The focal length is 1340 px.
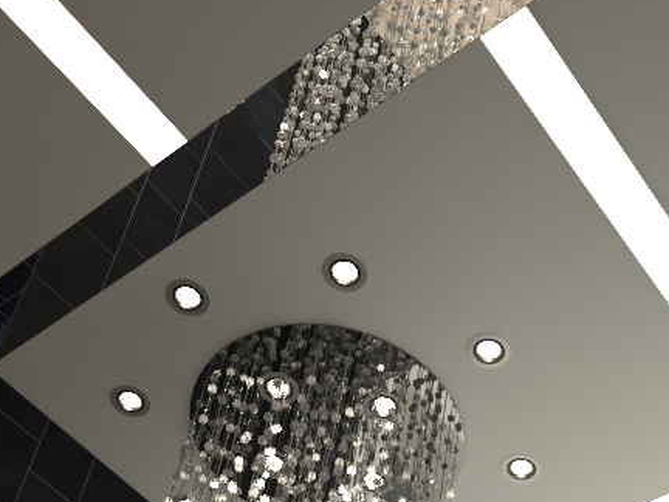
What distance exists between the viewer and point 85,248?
19.5 ft

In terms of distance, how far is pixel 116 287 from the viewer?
6043 mm

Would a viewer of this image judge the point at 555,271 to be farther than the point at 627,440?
No

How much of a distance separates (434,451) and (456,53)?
1950 millimetres

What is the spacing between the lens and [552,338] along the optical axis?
5.83 metres

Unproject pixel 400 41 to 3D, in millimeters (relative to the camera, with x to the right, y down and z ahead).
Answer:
(245, -717, 5195)

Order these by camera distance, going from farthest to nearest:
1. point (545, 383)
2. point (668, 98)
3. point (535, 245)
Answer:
point (545, 383) > point (535, 245) > point (668, 98)

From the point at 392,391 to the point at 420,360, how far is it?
22 cm

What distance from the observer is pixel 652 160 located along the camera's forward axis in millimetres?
5288

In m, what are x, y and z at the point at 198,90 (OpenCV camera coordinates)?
(-0.50, -0.56, 5.44)

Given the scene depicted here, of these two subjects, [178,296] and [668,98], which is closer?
[668,98]

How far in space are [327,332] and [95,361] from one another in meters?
1.12

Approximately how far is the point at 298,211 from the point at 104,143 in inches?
31.0

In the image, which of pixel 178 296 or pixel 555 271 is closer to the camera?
pixel 555 271

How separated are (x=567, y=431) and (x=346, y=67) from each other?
6.38ft

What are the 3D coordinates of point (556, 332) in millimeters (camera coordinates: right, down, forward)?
(948, 330, 5812)

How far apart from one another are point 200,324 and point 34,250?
29.3 inches

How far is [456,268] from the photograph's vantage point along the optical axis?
18.7 feet

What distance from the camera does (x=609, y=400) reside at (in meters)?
5.98

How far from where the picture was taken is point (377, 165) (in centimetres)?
550

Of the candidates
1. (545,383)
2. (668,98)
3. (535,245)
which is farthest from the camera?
(545,383)

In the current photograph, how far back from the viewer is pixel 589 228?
5.50m

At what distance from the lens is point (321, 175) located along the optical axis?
556cm
